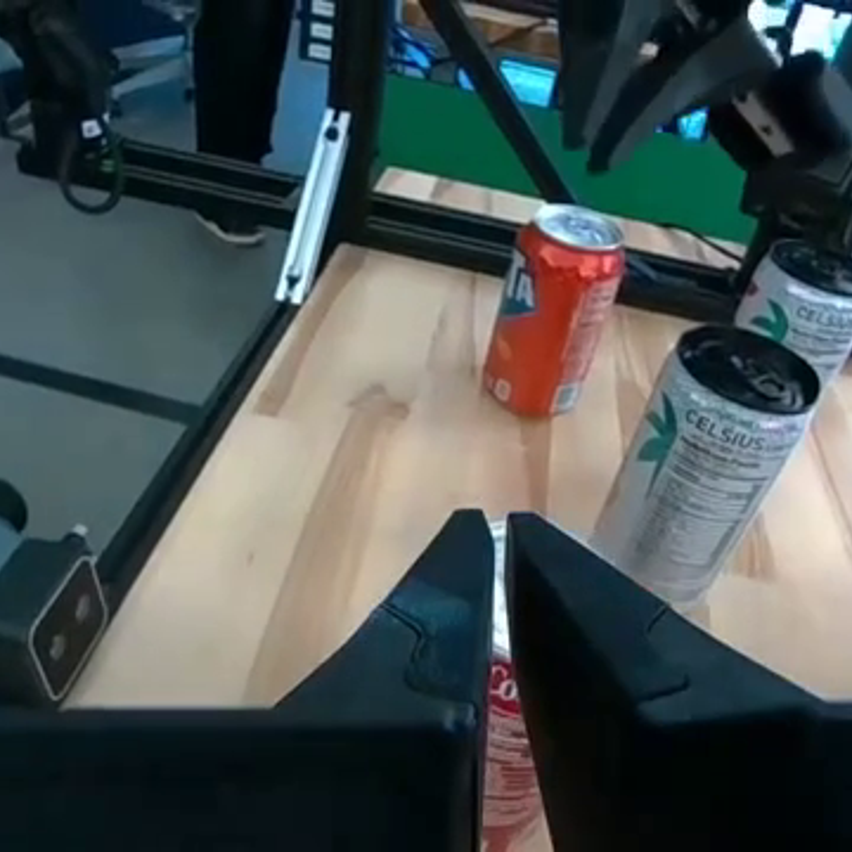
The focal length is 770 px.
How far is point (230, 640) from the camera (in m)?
0.336
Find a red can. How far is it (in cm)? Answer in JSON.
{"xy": [510, 796], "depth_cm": 23.0}
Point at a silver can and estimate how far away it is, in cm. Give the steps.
Position in the image: (737, 389)
Edge pixels: (640, 423), (762, 496)
Size in the image = sqrt((762 - 640)^2 + (496 - 423)^2) = 142 px
Real size ≈ 5.2 cm
Depth = focal length * real size / size in the image = 770 * 5.2 / 142 = 28.2 cm
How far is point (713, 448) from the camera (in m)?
0.277
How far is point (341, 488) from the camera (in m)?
0.422
